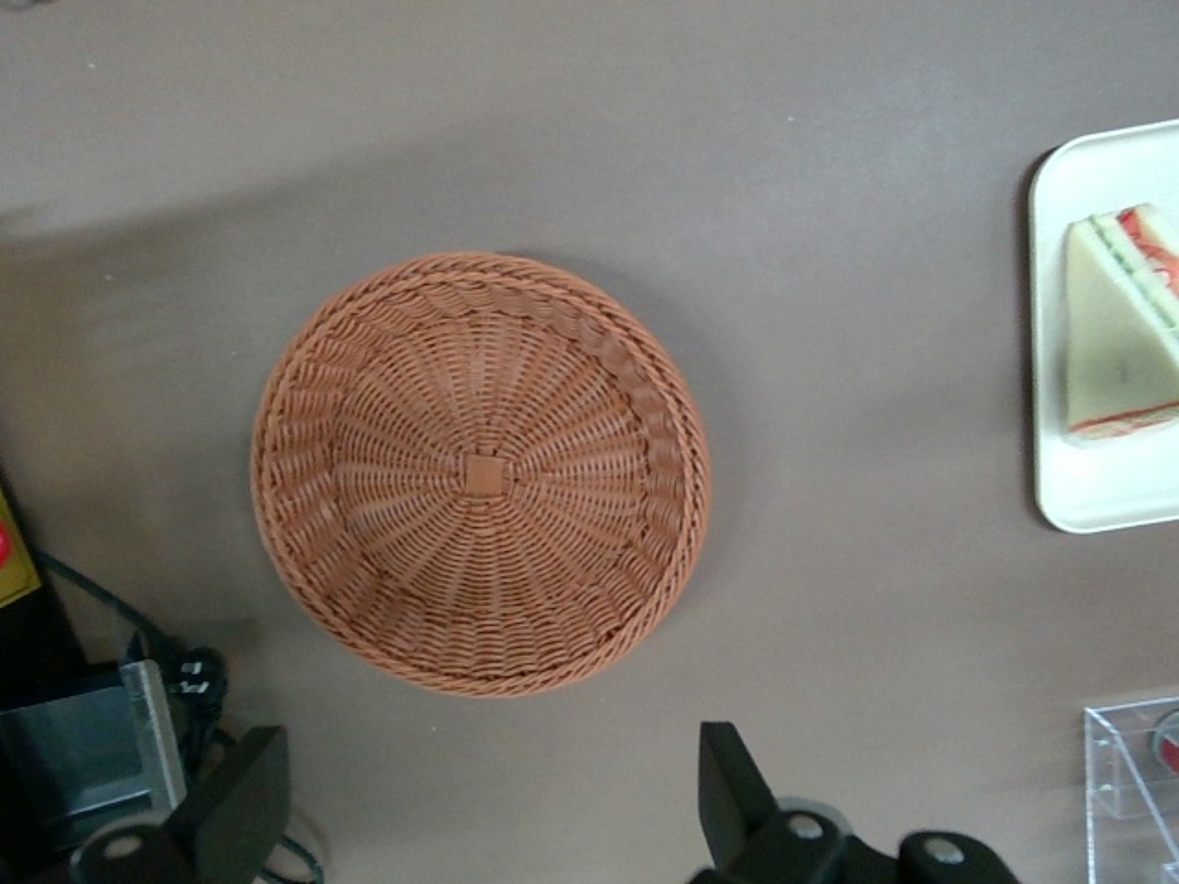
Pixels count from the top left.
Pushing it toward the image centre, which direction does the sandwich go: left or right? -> Left
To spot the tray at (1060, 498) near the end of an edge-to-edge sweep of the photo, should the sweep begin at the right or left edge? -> Left
